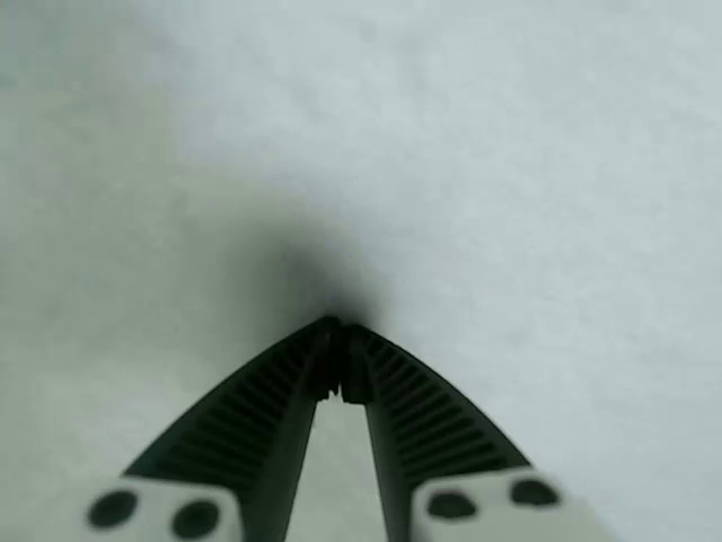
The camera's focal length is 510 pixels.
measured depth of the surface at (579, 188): 12.5cm
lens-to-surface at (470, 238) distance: 13.4cm
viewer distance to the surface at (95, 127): 12.3cm
